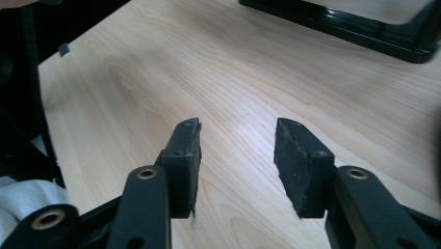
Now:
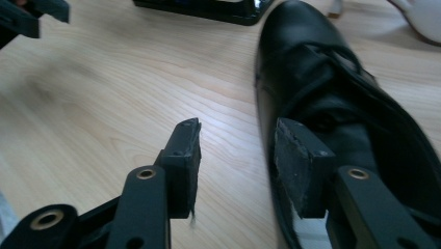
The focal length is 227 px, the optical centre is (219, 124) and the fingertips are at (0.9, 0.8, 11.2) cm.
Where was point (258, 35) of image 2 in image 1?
[433, 82]
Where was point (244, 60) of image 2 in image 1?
[409, 118]
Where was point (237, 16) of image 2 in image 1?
[395, 45]
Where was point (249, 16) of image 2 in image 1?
[418, 49]
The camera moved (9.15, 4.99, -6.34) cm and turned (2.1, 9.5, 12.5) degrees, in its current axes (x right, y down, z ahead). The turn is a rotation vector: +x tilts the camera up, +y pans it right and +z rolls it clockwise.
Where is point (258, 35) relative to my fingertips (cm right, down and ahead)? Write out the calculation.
In image 1: (433, 82)
Lens distortion: small
Corrected for the turn = (433, 82) rotated by (-2.1, -9.5, -12.5) degrees = (359, 59)
Shift in x = 359 − 258 = 101 px
Pixels from centre = 359 − 219 = 140 px
Depth = (focal length × move right − pixels from centre × move ahead) / shift = (227 × 9.15 − 140 × (-6.34)) / 101 = (2077.05 − (-887.6)) / 101 = 2964.65 / 101 = 29.4 cm
Right of the camera ≈ 5.1 cm
Down from the camera ≈ -11.7 cm
From the fingertips = (right, down, depth) − fingertips = (5.1, -11.7, 29.4) − (0.9, 0.8, 11.2) = (4.2, -12.5, 18.2) cm
Between the fingers? no
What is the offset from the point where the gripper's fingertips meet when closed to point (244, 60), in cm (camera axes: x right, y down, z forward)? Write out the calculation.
In image 1: (409, 118)
Lens distortion: small
Corrected for the turn = (409, 118) rotated by (-2.1, -9.5, -12.5) degrees = (348, 94)
Shift in x = 348 − 244 = 104 px
Pixels from centre = 348 − 219 = 129 px
Depth = (focal length × move right − pixels from centre × move ahead) / shift = (227 × 9.15 − 129 × (-6.34)) / 104 = (2077.05 − (-817.86)) / 104 = 2894.91 / 104 = 27.8 cm
Right of the camera ≈ 3.2 cm
Down from the camera ≈ -8.0 cm
From the fingertips = (right, down, depth) − fingertips = (3.2, -8.0, 27.8) − (0.9, 0.8, 11.2) = (2.3, -8.8, 16.6) cm
Between the fingers? no
